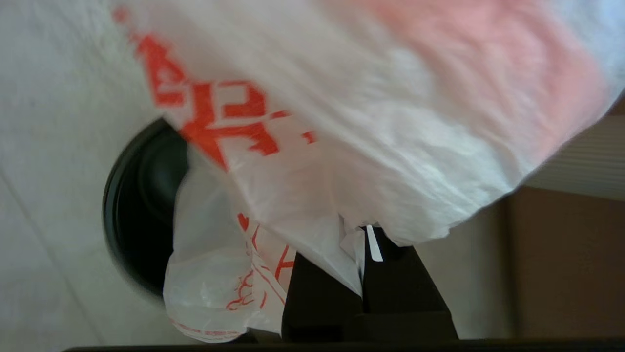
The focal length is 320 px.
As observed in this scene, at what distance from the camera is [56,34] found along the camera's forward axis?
486 mm

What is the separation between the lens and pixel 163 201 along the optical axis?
22.73 inches

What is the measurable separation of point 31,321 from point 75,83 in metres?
0.394

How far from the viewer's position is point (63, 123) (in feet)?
1.650

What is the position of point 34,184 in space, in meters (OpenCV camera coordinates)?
(-0.433, 0.005, 0.494)

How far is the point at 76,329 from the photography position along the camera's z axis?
54.6 centimetres

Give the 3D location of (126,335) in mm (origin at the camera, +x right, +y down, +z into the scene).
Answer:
(-341, 286, 583)

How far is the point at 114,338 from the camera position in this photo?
0.571 meters

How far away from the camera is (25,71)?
1.560 ft

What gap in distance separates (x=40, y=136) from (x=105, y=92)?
0.382ft

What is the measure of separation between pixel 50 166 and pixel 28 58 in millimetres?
164

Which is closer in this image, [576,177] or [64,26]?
[64,26]

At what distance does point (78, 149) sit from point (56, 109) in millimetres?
68

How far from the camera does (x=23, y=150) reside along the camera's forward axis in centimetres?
48.2

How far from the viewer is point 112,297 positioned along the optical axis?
565mm

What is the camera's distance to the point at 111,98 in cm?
53.2

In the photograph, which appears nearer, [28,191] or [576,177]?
[28,191]

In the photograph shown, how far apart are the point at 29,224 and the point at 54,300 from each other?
135 mm

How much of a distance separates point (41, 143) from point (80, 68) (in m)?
0.135

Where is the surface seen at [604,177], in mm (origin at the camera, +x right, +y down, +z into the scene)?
(514, -7, 545)
